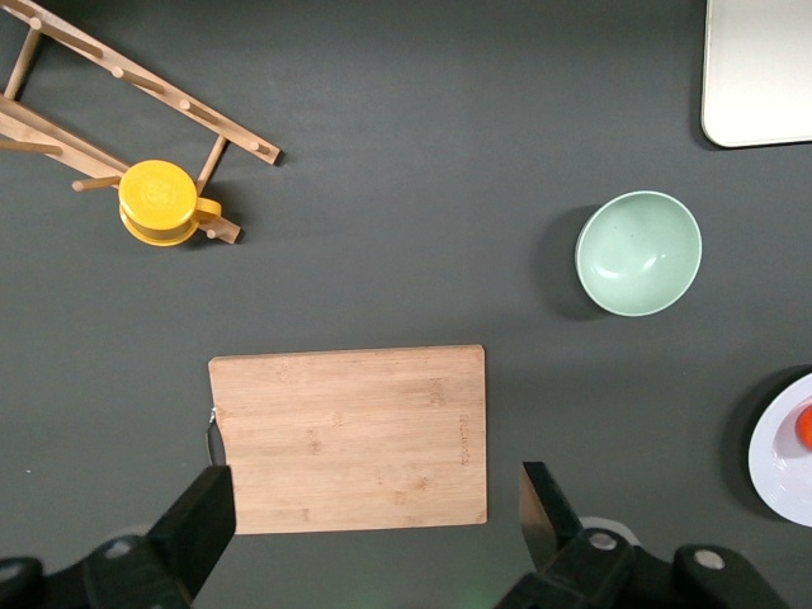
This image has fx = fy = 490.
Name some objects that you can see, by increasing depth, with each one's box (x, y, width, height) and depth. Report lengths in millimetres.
yellow mug: [119, 160, 103, 86], 458 mm
wooden mug rack: [0, 0, 282, 244], 481 mm
white plate: [702, 0, 110, 147], 536 mm
light green bowl: [576, 192, 126, 124], 566 mm
wooden cutting board: [209, 345, 278, 189], 609 mm
white plate: [749, 374, 63, 153], 618 mm

